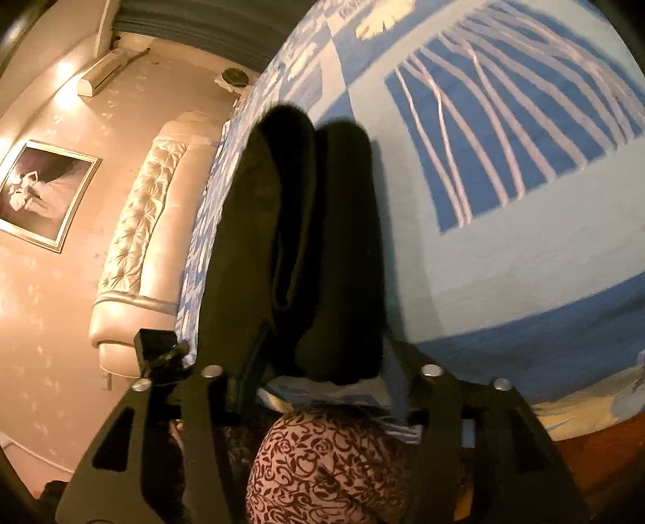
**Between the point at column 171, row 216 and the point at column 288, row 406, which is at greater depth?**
The point at column 171, row 216

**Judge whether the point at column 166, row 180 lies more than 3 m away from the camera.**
No

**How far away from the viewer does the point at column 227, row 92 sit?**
About 2.15 m

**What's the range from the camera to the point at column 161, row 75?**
About 1.82 m

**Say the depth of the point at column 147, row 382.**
About 0.06 m

